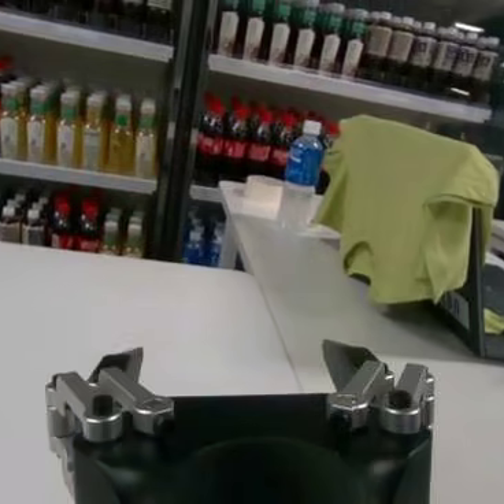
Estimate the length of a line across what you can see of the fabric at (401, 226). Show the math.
Actual size ≈ 20.8 cm
Edges: (386, 302), (421, 130)
Size in pixels = √((421 - 386)² + (302 - 130)²) = 176 px
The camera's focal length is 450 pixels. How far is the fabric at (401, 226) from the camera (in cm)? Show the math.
Distance from the camera = focal length · actual size / size in pixels = 450 · 20.8 / 176 = 53.2 cm
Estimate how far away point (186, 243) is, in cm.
135.8
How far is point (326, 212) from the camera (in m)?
0.793
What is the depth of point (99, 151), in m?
1.239
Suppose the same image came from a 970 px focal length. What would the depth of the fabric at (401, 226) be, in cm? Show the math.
Distance from the camera = focal length · actual size / size in pixels = 970 · 20.8 / 176 = 114.6 cm
